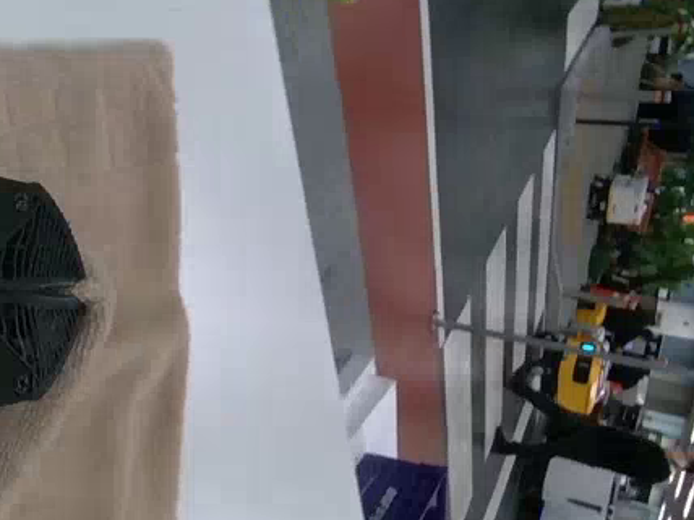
The camera depth at pixel column 506, row 4 is 4.17 meters.
Between pixel column 352, row 318 and pixel column 425, row 412, the more distant from the lens is pixel column 425, row 412.
By my estimate, pixel column 344, row 444 is 0.74 meters from the camera.
From where the picture was taken, pixel column 339, row 20 is about 2.25 meters away.
Measured in 3D, the distance from pixel column 440, row 81 to pixel column 339, row 20 is 1.15 meters.
In camera coordinates, pixel column 440, row 81 has a depth of 3.29 meters.
Pixel column 409, row 217 lies at roughly 3.16 meters from the camera.
